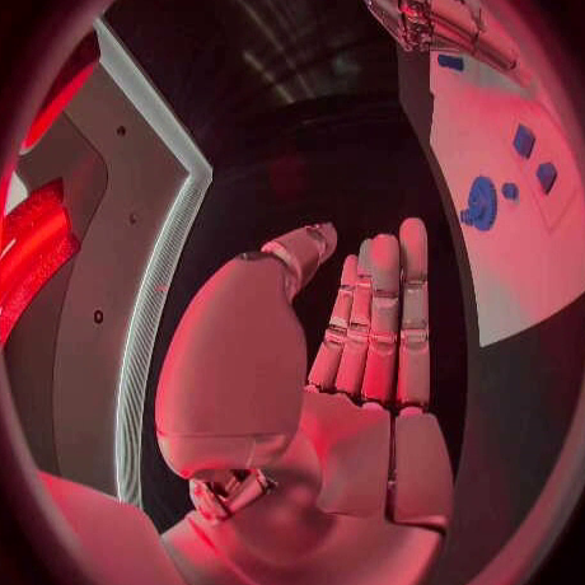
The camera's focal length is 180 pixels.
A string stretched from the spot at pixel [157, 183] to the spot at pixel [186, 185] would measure 0.33 meters.
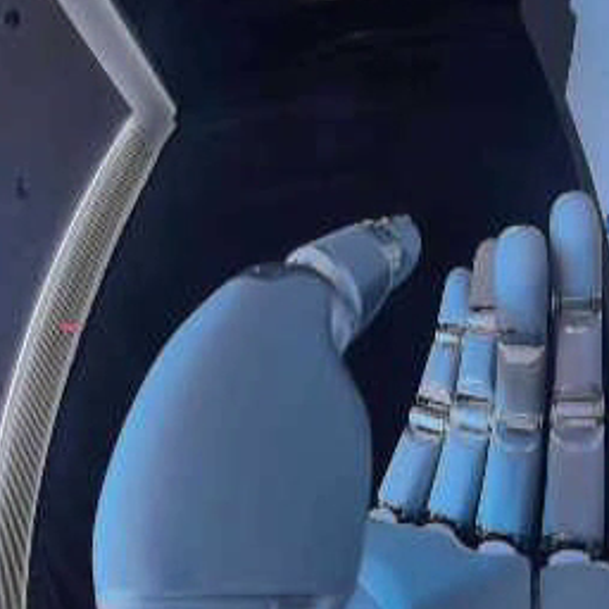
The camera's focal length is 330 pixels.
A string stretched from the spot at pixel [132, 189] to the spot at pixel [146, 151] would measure 0.22 meters.
